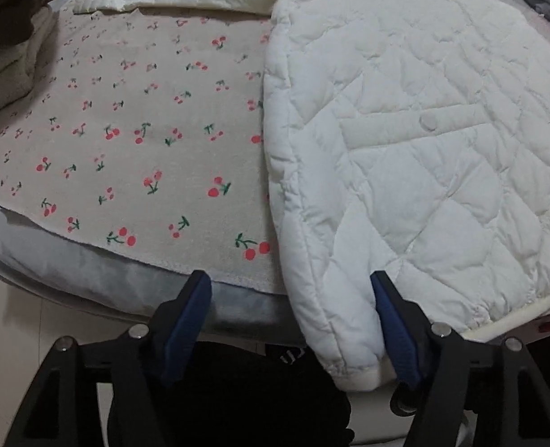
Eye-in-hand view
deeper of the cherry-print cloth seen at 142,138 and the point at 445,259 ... the cherry-print cloth seen at 142,138
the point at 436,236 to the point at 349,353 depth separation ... 3.5 cm
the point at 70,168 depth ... 14.6 cm
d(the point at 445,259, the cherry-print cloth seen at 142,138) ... 18.9 cm
